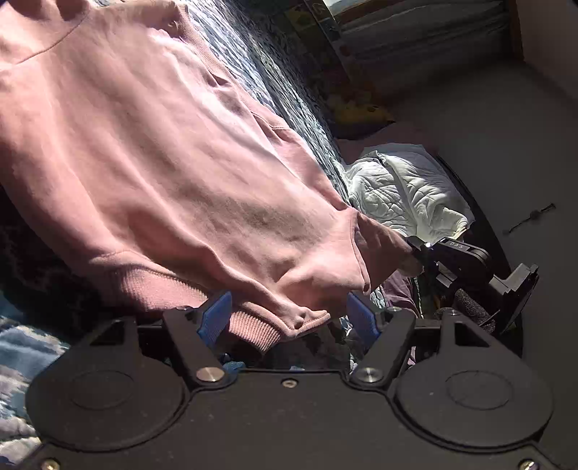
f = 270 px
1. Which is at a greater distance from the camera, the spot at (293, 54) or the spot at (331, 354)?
The spot at (293, 54).
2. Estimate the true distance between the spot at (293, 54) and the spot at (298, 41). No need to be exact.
4 inches.
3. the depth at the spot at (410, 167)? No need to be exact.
39 inches.
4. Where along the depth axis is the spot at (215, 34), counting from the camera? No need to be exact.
14 inches.
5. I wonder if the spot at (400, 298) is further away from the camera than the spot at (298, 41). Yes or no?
No.
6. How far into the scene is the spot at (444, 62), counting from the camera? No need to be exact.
58 inches.
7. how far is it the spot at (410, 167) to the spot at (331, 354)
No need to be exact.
36 inches.
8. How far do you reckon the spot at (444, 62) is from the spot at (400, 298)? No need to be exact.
73 inches.
